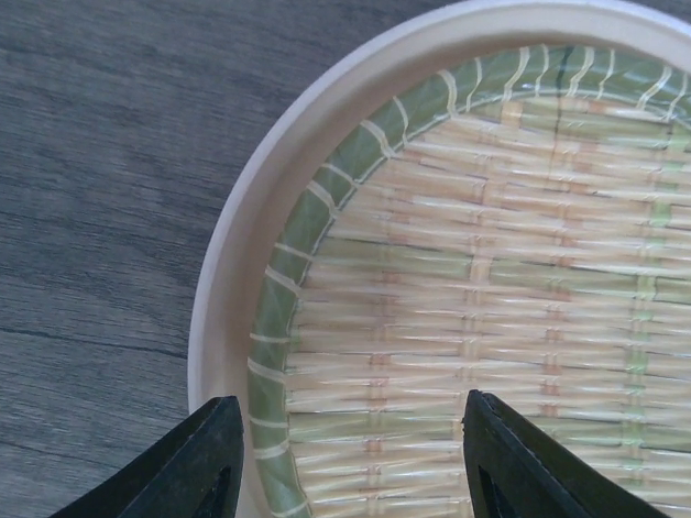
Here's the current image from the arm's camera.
How far is point (x=247, y=194) from where the picture was taken in mm?

105 millimeters

What's the camera's distance to point (x=559, y=210) in mm?

118 millimeters

How far does the camera sit from point (x=139, y=431) in mm?

136 millimeters

Depth of point (x=682, y=279) from the viewer in mm?

128 millimeters

I need the actual distance from point (x=650, y=275) to point (x=166, y=154), not the on-screen one. Give it in mm.

156 millimeters

What's nearer the camera in this picture, point (x=278, y=374) or point (x=166, y=154)?

Point (x=278, y=374)

Tell me how far into the scene point (x=650, y=275) sits, measured from the camera. Give it in mm.

126 millimeters

